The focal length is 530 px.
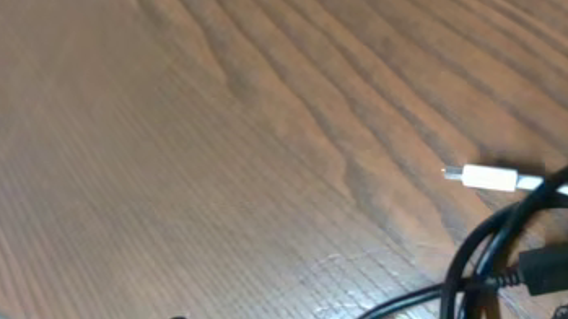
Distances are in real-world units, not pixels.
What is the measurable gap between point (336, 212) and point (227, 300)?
0.211ft

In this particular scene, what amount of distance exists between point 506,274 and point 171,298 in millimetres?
153

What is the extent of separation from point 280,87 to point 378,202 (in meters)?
0.072

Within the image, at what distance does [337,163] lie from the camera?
211mm

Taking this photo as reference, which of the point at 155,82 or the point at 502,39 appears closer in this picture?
the point at 502,39

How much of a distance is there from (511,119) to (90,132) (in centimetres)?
23.0

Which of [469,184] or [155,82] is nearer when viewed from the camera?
[469,184]

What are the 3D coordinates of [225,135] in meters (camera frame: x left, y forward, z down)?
(0.026, 0.251, -0.011)

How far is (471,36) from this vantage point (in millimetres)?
188

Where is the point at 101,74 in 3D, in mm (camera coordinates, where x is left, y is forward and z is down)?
(101, 317, -48)

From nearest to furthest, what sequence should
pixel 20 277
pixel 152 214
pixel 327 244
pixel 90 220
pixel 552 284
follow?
1. pixel 552 284
2. pixel 327 244
3. pixel 152 214
4. pixel 90 220
5. pixel 20 277

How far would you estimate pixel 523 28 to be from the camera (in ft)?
0.582

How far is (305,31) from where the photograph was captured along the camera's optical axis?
235 mm

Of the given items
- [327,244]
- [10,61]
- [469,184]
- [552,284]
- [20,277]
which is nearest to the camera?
[552,284]

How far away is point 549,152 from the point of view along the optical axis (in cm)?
16.4

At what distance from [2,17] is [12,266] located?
0.178 m

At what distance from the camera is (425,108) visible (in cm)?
19.3

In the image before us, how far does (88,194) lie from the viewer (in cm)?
30.2

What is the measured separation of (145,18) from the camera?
0.303m

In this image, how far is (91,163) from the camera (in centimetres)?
30.5

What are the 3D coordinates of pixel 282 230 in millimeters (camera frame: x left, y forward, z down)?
(0, 221, 29)

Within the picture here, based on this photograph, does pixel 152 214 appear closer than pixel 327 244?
No

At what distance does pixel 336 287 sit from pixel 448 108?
0.262 feet
